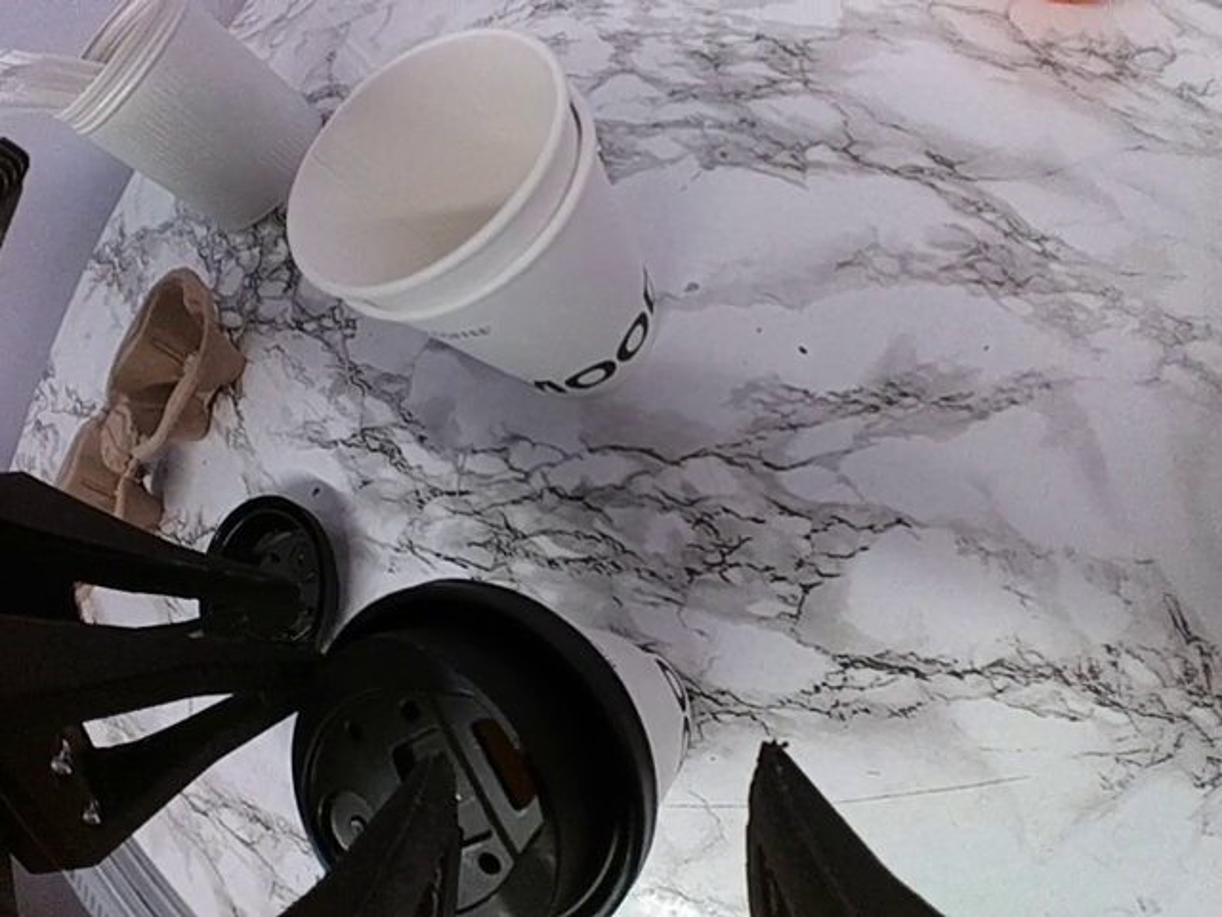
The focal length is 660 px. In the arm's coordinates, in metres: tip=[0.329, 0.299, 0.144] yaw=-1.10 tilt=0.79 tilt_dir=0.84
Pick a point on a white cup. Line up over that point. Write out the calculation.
White cup: pixel (184, 106)
Where the gripper would land: (642, 762)
Offset right in the picture ~ -0.257 m
Offset up in the picture ~ 0.295 m
Picture right, in the arm's axes = (cos(yaw), sin(yaw)) = (cos(-1.10), sin(-1.10)) = (0.454, -0.891)
Picture up, in the arm's axes = (-sin(yaw), cos(yaw)) = (0.891, 0.454)
Move = offset right * picture right + offset up * picture up = -0.257 * (0.454, -0.891) + 0.295 * (0.891, 0.454) = (0.146, 0.363) m
New position = tip + move = (0.329, 0.299) + (0.146, 0.363) = (0.475, 0.662) m
Length of the move = sqrt(0.146**2 + 0.363**2) = 0.391 m
Lined up before the move (within 0.02 m)? 0.391 >= 0.02, so no
